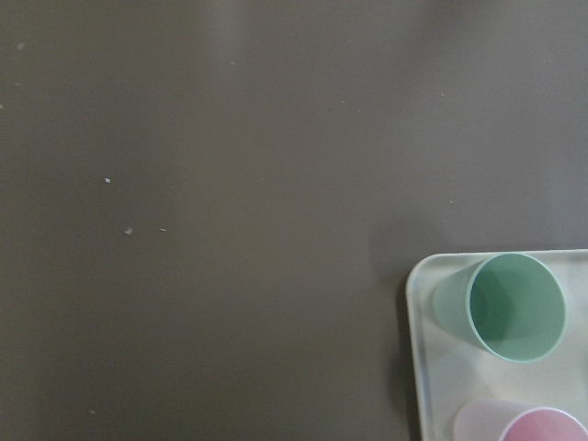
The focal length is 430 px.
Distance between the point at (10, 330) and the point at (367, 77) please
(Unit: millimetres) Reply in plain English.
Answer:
Taking depth into account, the point at (10, 330) and the point at (367, 77) are 386 mm apart.
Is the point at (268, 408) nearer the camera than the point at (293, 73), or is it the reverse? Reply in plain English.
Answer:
Looking at the point at (268, 408) and the point at (293, 73), what sits nearer the lens is the point at (268, 408).
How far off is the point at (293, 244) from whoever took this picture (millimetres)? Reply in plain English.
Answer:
Seen from the camera, the point at (293, 244) lies at a depth of 381 mm.
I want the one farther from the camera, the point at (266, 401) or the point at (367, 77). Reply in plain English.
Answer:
Of the point at (266, 401) and the point at (367, 77), the one with the larger depth is the point at (367, 77).
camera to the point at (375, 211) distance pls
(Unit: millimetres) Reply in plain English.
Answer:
The photo places the point at (375, 211) at a depth of 395 mm.
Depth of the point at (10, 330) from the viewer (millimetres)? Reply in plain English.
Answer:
Seen from the camera, the point at (10, 330) lies at a depth of 344 mm.
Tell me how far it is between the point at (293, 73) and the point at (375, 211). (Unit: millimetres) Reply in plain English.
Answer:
A string stretched from the point at (293, 73) to the point at (375, 211) would measure 154 mm.
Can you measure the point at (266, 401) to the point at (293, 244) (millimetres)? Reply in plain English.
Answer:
The straight-line distance between the point at (266, 401) and the point at (293, 244) is 134 mm.
